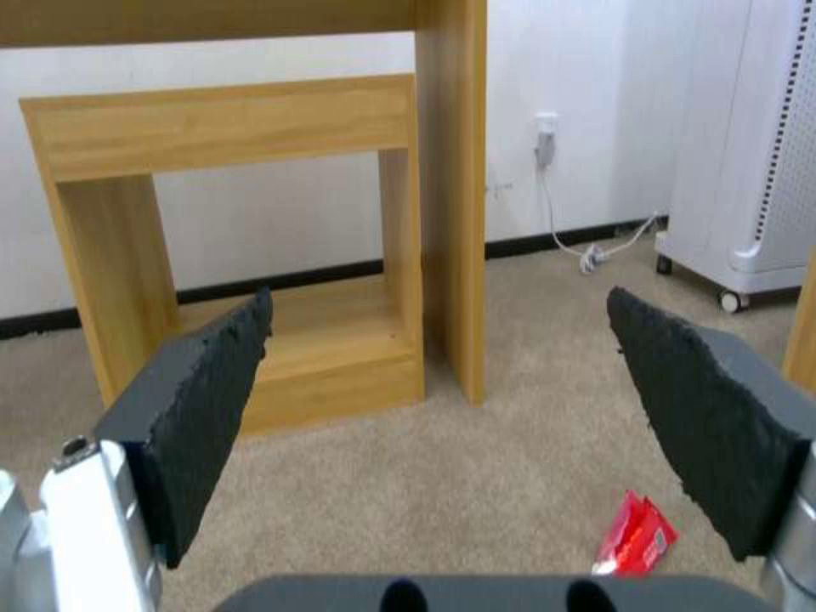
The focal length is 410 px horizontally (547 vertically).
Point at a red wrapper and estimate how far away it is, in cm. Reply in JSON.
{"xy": [634, 534], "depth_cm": 56.2}
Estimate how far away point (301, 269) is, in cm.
138.9
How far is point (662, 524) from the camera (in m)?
0.586
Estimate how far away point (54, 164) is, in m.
0.621
